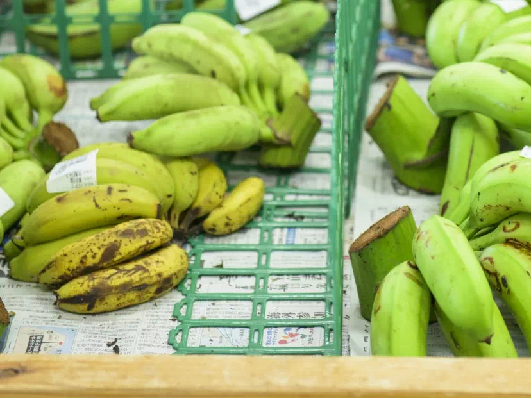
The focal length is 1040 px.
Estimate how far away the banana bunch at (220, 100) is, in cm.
188.0
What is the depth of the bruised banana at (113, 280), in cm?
154.5
